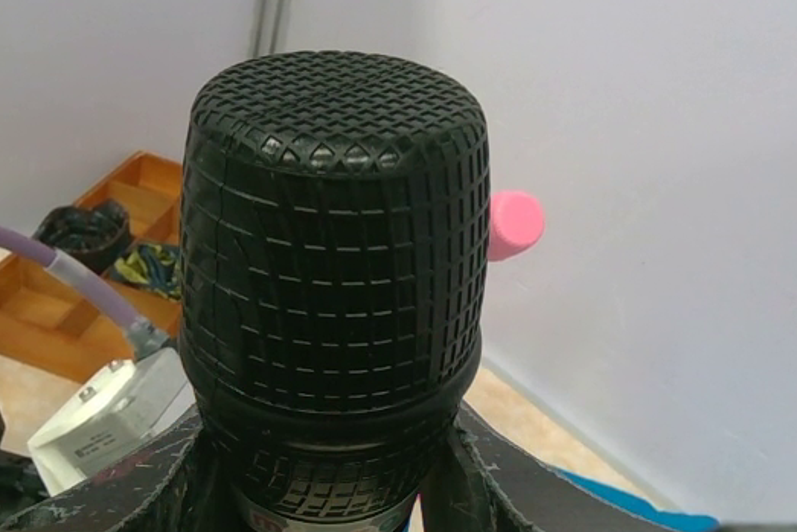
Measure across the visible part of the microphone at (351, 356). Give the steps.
Actual span ≈ 4.4 cm
Edge pixels: (180, 355), (479, 358)
Span in the image = √((479 − 180)² + (358 − 355)²) = 299 px
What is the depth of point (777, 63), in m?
0.51
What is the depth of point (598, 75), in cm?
61.0
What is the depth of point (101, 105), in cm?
76.1
